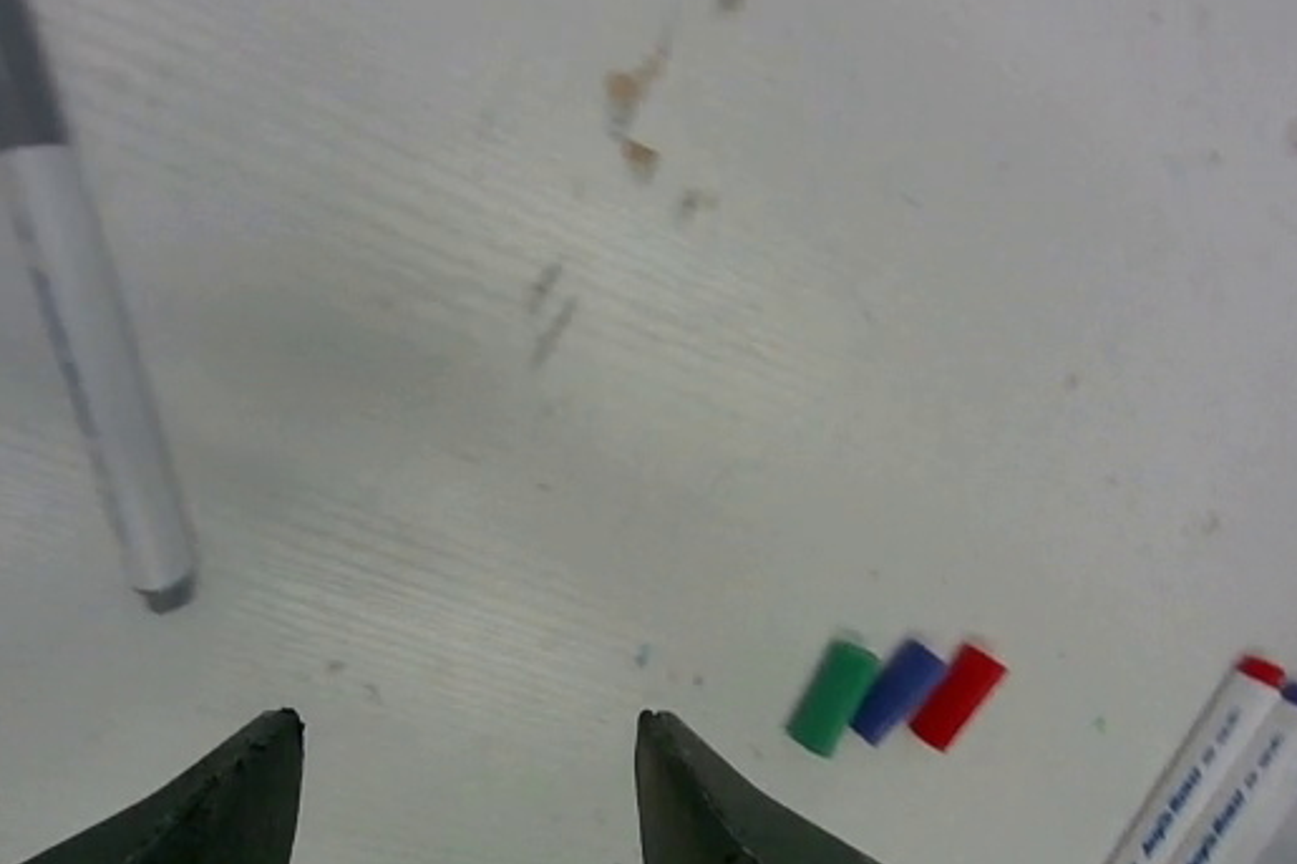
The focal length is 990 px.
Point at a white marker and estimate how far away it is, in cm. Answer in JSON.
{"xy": [54, 217], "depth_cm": 18.5}
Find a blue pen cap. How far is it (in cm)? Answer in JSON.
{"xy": [915, 671], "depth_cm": 26.6}
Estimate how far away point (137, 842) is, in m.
0.097
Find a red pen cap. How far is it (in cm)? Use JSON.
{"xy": [978, 671], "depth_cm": 27.3}
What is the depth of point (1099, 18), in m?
0.225
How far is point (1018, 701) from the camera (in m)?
0.290
